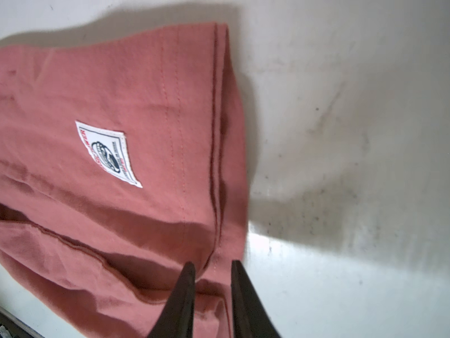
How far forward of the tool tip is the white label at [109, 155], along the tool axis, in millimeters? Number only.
45
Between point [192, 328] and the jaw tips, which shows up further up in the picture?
the jaw tips
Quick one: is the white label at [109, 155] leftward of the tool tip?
yes
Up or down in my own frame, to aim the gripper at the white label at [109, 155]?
up
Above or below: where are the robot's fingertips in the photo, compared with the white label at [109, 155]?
below
